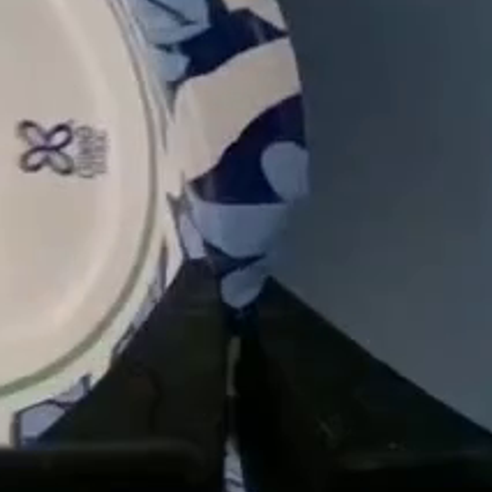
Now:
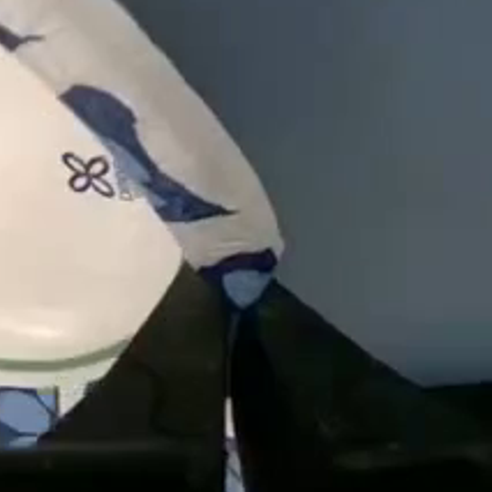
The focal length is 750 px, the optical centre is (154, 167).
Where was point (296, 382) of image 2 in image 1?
on the gripper
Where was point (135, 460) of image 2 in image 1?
on the gripper
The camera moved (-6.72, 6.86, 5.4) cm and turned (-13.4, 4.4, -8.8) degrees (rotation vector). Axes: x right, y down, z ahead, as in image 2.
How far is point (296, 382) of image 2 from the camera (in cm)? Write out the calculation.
Same point in image 1: it moves with the camera, so can't triangulate
Estimated depth ≈ 7.0 cm
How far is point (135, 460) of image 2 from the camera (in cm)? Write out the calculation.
Same point in image 1: it moves with the camera, so can't triangulate
Estimated depth ≈ 3.5 cm
